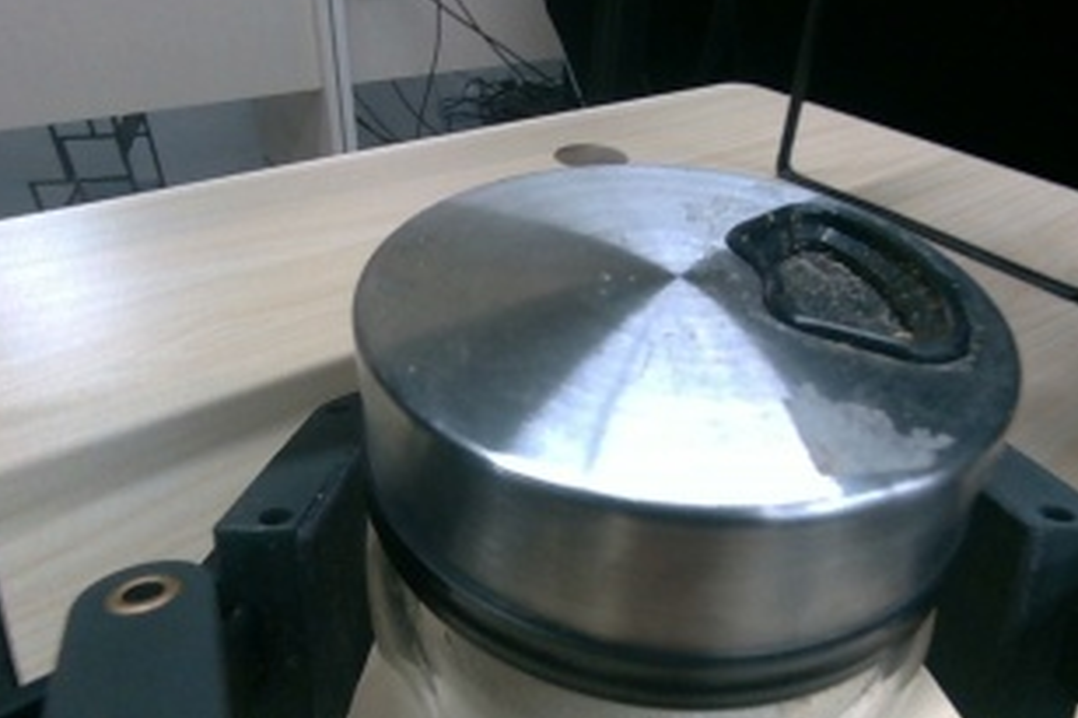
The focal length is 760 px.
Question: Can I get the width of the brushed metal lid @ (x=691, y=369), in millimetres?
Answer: 55 mm.

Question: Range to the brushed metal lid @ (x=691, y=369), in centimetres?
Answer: 6.7 cm.

